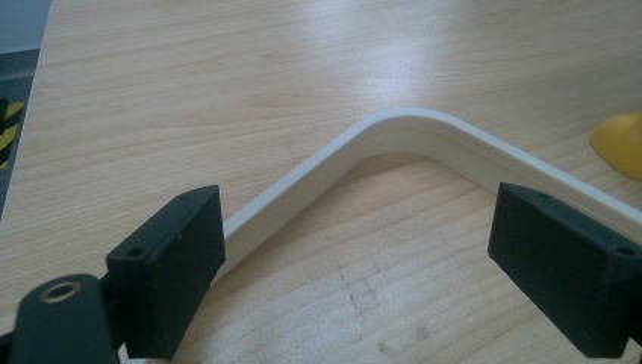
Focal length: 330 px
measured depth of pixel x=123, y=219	16.4 centimetres.
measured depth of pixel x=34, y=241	15.6 centimetres.
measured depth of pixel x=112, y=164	18.6 centimetres.
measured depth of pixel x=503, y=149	15.3 centimetres.
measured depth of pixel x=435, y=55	26.2 centimetres.
